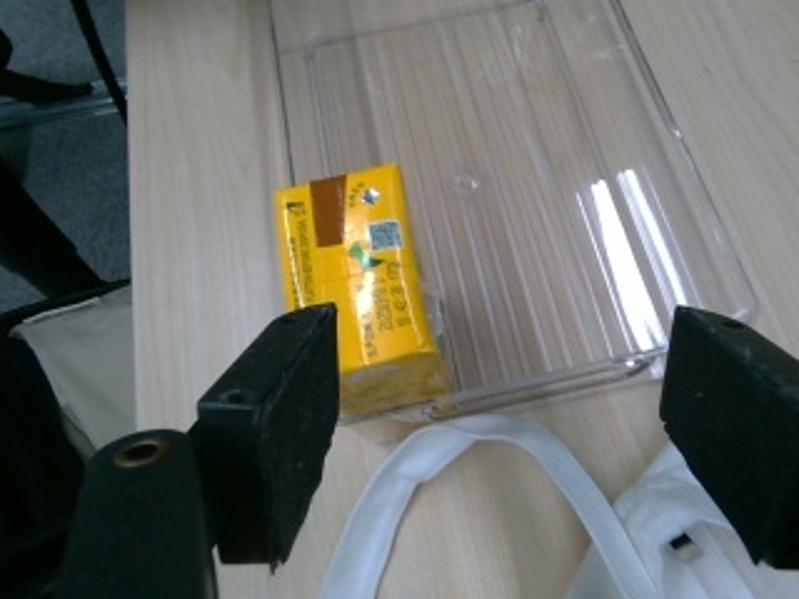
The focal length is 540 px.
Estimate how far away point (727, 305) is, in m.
0.265
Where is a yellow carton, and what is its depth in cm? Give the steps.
Pixel: (348, 258)
Edge pixels: (329, 178), (383, 409)
Size in pixels = sqrt((383 - 329)^2 + (409 - 178)^2) = 237 px
Real size ≈ 7.5 cm
Depth = focal length * real size / size in pixels = 540 * 7.5 / 237 = 17.1 cm
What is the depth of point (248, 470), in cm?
6.7
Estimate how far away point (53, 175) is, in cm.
109.6
